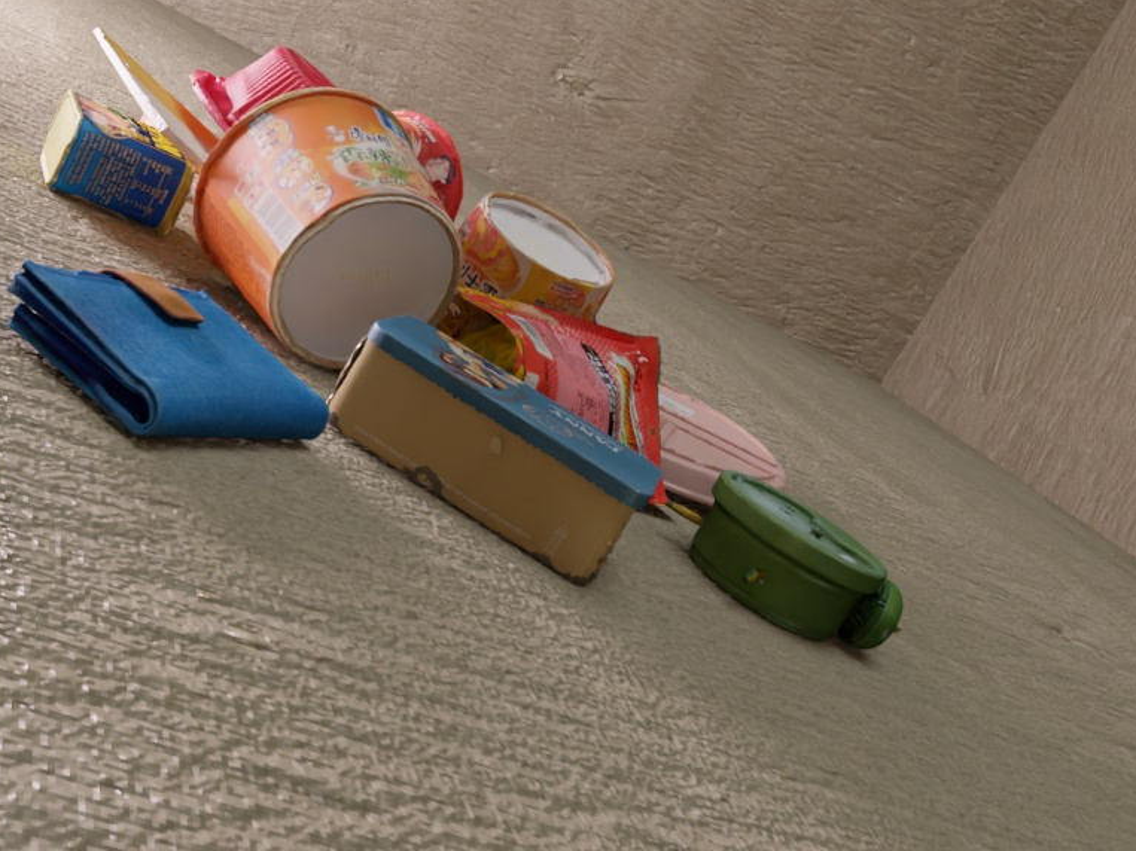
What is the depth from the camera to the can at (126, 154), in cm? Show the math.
Edges: (47, 132), (188, 198)
Real span across the view ~ 10.3 cm
Span in the image = sqrt((188 - 47)**2 + (198 - 132)**2) = 156 px
Focal length ~ 1370 px
Distance = focal length * real span / span in the image = 1370 * 10.3 / 156 = 90.5 cm
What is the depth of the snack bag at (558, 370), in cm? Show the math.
Edges: (442, 316), (661, 452)
Real span across the view ~ 16.5 cm
Span in the image = sqrt((661 - 442)**2 + (452 - 316)**2) = 258 px
Distance = focal length * real span / span in the image = 1370 * 16.5 / 258 = 87.6 cm
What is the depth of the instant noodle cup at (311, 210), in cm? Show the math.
Edges: (307, 89), (433, 322)
Real span across the view ~ 16.0 cm
Span in the image = sqrt((433 - 307)**2 + (322 - 89)**2) = 265 px
Distance = focal length * real span / span in the image = 1370 * 16.0 / 265 = 82.7 cm
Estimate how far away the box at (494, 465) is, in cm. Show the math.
Edges: (350, 357), (622, 528)
Real span across the view ~ 17.0 cm
Span in the image = sqrt((622 - 350)**2 + (528 - 357)**2) = 321 px
Distance = focal length * real span / span in the image = 1370 * 17.0 / 321 = 72.6 cm
